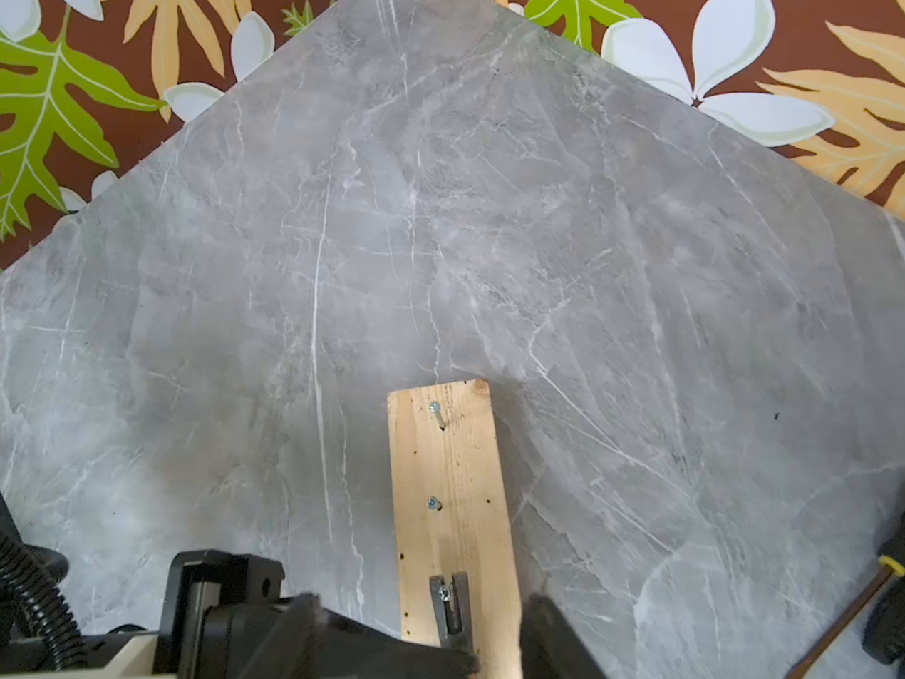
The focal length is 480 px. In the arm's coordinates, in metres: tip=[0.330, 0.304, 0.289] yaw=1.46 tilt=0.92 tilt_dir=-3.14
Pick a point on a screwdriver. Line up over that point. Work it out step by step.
Screwdriver: at (839, 631)
Going straight down, the gripper lands at: (473, 603)
Gap right in the image: about 0.229 m
Gap up in the image: about -0.013 m
Image right, in the arm's axes = (cos(yaw), sin(yaw)) = (cos(1.46), sin(1.46)) = (0.111, 0.994)
Image up, in the arm's axes = (-sin(yaw), cos(yaw)) = (-0.994, 0.111)
Move = gap right * image right + gap up * image up = 0.229 * (0.111, 0.994) + (-0.013) * (-0.994, 0.111) = (0.038, 0.226) m
Goal = tip + move = (0.330, 0.304) + (0.038, 0.226) = (0.368, 0.530) m
Distance to move = sqrt(0.038^2 + 0.226^2) = 0.229 m
Lined up before moving (within 0.02 m)? 0.229 >= 0.02, so no
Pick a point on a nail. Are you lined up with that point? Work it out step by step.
Nail: at (445, 592)
Going straight down, the gripper lands at: (473, 603)
Gap right in the image: about -0.017 m
Gap up in the image: about 0.006 m
Image right, in the arm's axes = (cos(yaw), sin(yaw)) = (cos(1.46), sin(1.46)) = (0.111, 0.994)
Image up, in the arm's axes = (-sin(yaw), cos(yaw)) = (-0.994, 0.111)
Move = gap right * image right + gap up * image up = -0.017 * (0.111, 0.994) + 0.006 * (-0.994, 0.111) = (-0.008, -0.016) m
Goal = tip + move = (0.330, 0.304) + (-0.008, -0.016) = (0.322, 0.288) m
Distance to move = sqrt((-0.008)^2 + (-0.016)^2) = 0.018 m
Lined up (within 0.02 m)? 0.018 < 0.02, so yes
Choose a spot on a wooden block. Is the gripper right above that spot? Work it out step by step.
Wooden block: at (450, 483)
Going straight down, the gripper lands at: (473, 603)
Gap right in the image: about -0.013 m
Gap up in the image: about 0.070 m
Image right, in the arm's axes = (cos(yaw), sin(yaw)) = (cos(1.46), sin(1.46)) = (0.111, 0.994)
Image up, in the arm's axes = (-sin(yaw), cos(yaw)) = (-0.994, 0.111)
Move = gap right * image right + gap up * image up = -0.013 * (0.111, 0.994) + 0.070 * (-0.994, 0.111) = (-0.071, -0.005) m
Goal = tip + move = (0.330, 0.304) + (-0.071, -0.005) = (0.259, 0.299) m
Distance to move = sqrt((-0.071)^2 + (-0.005)^2) = 0.071 m
Lined up (within 0.02 m)? 0.071 >= 0.02, so no
